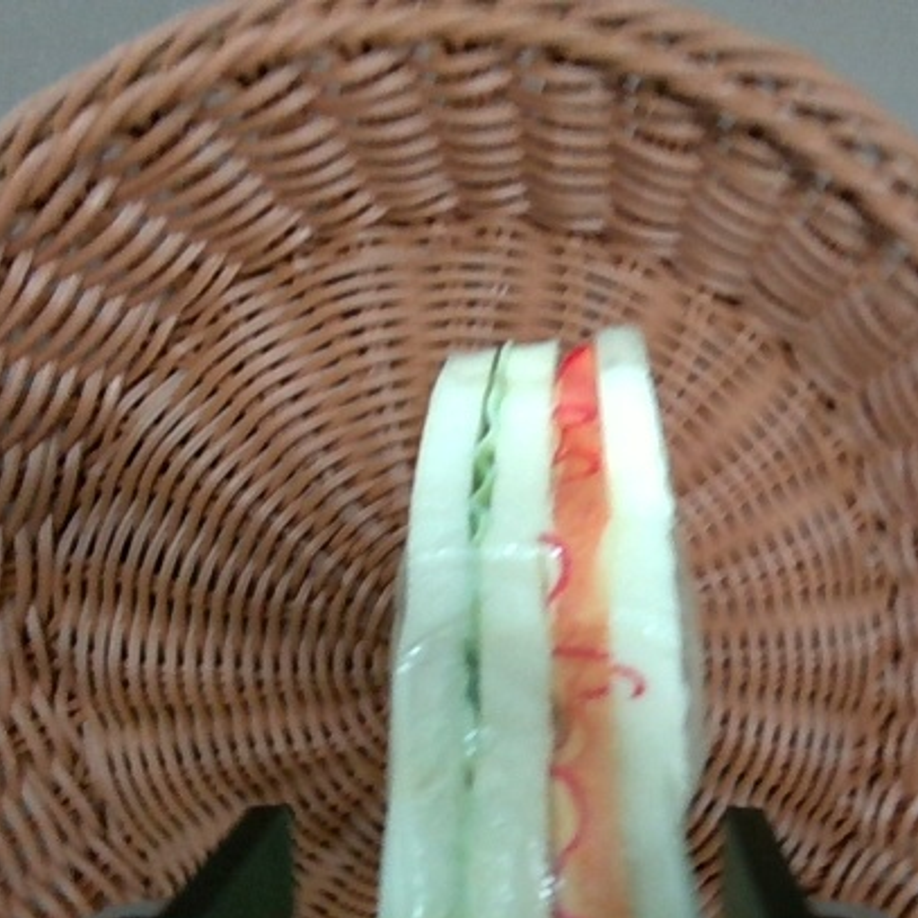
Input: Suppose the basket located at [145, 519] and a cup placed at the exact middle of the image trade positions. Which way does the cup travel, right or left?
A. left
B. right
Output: A.
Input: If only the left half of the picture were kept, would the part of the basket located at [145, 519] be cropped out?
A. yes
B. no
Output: B.
